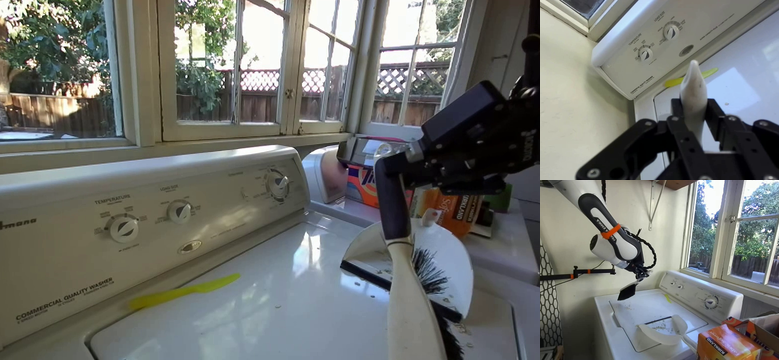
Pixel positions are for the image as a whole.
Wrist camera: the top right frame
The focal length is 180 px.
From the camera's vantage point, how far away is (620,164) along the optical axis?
0.086 metres

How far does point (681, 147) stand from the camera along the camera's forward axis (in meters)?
0.090

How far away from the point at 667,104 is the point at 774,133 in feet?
1.369

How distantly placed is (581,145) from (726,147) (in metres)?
0.444

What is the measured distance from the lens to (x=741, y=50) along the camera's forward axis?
1.409ft

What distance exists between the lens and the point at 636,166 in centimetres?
10.6

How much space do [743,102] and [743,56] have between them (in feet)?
0.371

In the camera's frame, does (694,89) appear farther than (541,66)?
No

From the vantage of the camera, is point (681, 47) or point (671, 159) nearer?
point (671, 159)

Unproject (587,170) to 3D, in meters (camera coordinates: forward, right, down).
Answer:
(0.081, -0.032, 0.036)

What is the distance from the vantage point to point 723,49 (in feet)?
1.532

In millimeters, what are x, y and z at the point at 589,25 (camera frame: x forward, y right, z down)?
(735, -282, -259)

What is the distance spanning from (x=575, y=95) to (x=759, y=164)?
551 millimetres

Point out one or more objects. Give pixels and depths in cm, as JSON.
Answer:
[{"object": "yellow knife-like utensil", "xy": [709, 72], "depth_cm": 46.2}]

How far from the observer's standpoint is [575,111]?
1.692 feet

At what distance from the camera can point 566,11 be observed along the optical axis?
677mm

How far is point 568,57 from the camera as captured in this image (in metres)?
0.606

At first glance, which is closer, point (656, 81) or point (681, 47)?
point (681, 47)
